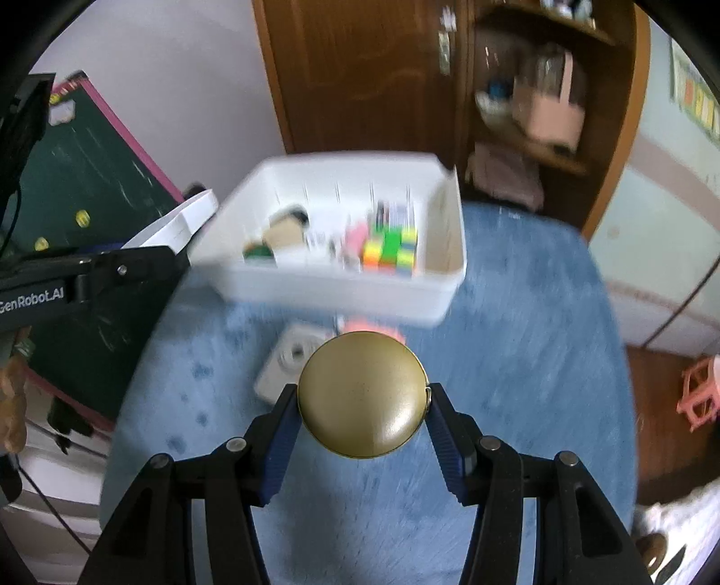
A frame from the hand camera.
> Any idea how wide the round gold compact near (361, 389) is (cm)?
Something like 5.3 centimetres.
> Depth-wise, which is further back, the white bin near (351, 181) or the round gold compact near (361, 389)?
The white bin is more distant.
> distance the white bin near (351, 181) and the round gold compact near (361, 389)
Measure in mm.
About 390 millimetres.
